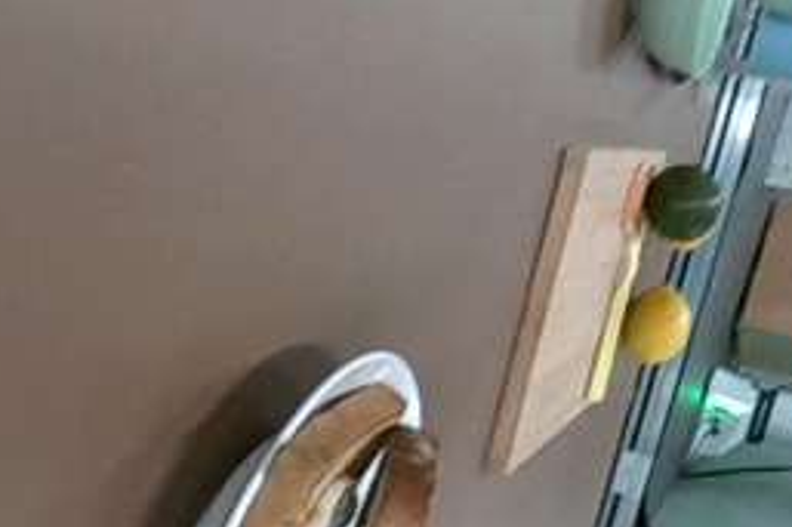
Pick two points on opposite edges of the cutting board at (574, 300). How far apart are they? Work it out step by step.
Real span ≈ 23.7 cm
Edges: (534, 450), (615, 149)
Apparent span = √((615 - 534)² + (450 - 149)²) = 312 px
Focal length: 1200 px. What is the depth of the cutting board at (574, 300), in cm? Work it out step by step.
Distance from the camera = focal length × real span / apparent span = 1200 × 23.7 / 312 = 91.2 cm
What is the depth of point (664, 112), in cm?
111.0
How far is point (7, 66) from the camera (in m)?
0.27
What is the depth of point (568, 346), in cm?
93.7
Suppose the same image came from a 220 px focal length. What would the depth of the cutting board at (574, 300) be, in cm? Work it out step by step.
Distance from the camera = focal length × real span / apparent span = 220 × 23.7 / 312 = 16.7 cm
